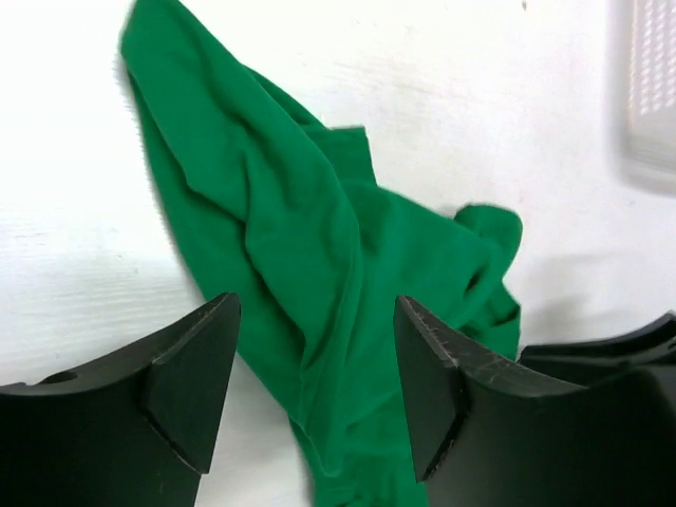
> Quick one: depth of the surface at [87, 284] (centimeters)? Digits only.
22
> Please estimate how far the surface at [68, 414] lies from the surface at [330, 16]. (in centimeters) Digits only.
30
> Tell me the distance between the camera and the surface at [68, 414]. (in centimeters) Digits only.
5
> Say the depth of the surface at [94, 132]. (in centimeters) Digits only.
22
> the depth at the surface at [176, 185] (centimeters)? Digits only.
23
